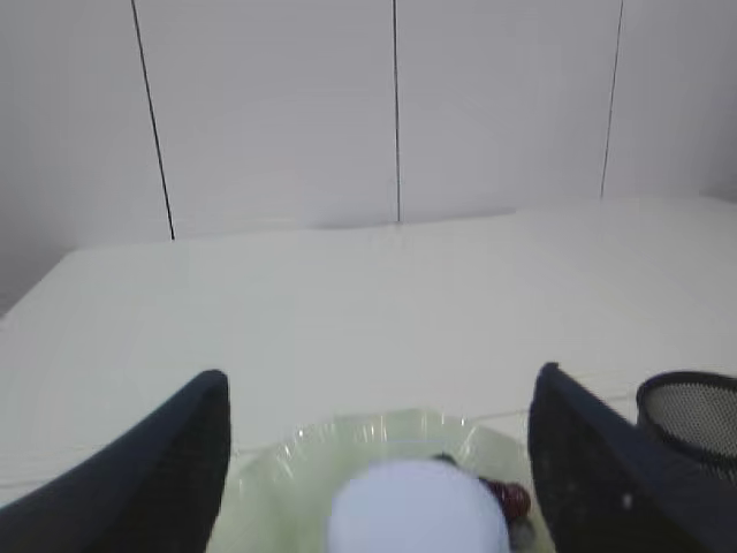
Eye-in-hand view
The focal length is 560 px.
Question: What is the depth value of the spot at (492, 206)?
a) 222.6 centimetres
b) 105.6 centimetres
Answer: b

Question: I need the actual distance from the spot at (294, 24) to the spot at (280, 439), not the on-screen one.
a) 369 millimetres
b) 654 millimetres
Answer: b

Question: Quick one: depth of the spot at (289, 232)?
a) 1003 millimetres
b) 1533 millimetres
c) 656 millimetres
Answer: a

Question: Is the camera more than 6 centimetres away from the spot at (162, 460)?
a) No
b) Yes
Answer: b

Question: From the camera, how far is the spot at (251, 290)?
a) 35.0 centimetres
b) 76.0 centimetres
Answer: b

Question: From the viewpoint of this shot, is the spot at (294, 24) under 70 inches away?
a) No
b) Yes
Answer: b

